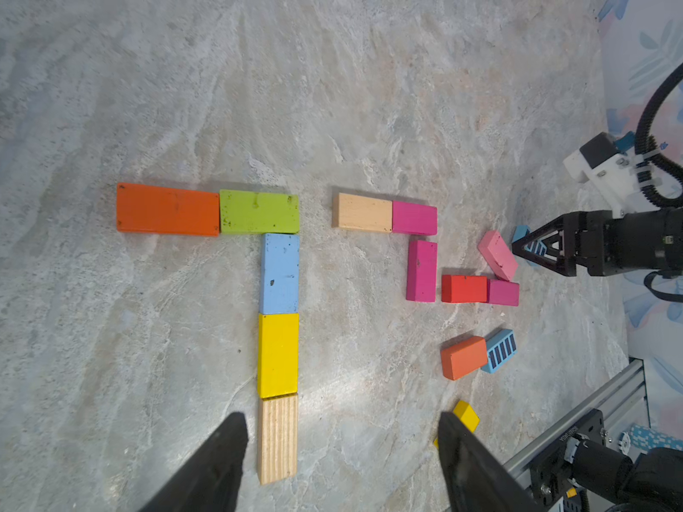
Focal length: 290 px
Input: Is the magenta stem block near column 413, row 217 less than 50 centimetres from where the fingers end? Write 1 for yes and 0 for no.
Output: 1
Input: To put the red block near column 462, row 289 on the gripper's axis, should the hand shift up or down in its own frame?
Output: down
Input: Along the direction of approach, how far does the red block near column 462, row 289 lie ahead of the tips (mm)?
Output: 213 millimetres
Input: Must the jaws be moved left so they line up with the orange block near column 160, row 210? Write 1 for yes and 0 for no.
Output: 1
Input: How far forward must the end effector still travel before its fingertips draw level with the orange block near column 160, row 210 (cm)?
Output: 12.5 centimetres
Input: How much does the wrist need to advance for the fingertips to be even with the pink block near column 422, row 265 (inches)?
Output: 7.9 inches
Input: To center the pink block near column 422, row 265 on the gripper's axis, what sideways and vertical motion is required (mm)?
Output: right: 82 millimetres; down: 51 millimetres
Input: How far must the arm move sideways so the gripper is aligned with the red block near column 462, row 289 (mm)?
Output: right: 134 millimetres
